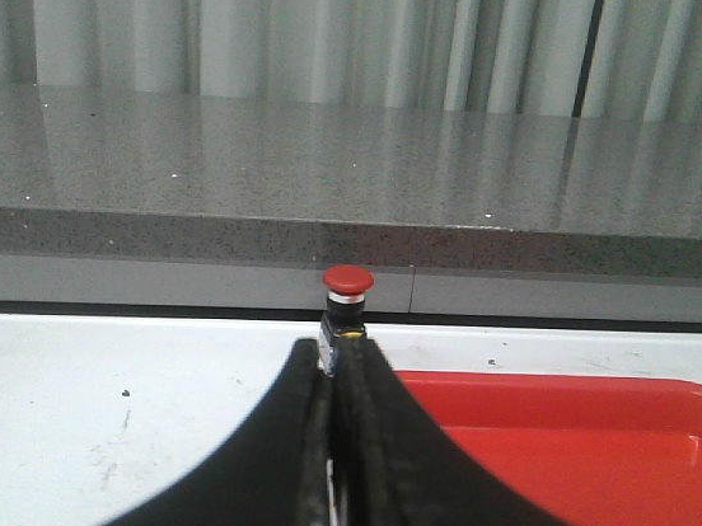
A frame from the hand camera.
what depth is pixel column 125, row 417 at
41.8cm
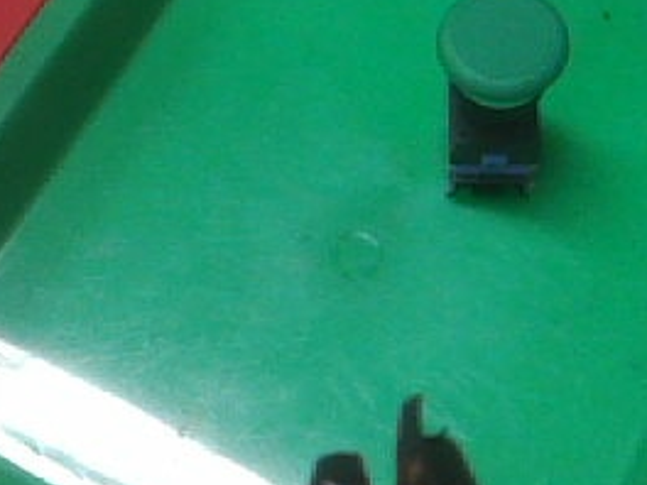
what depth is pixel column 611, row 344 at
38.3cm
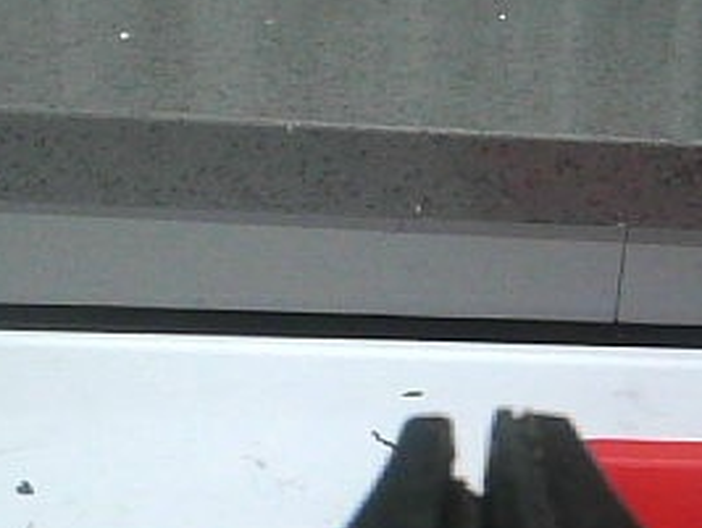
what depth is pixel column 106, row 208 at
53.7cm
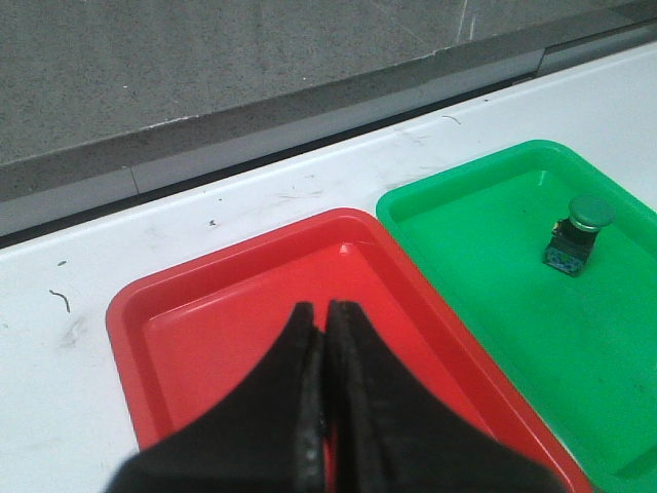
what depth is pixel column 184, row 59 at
58.0cm
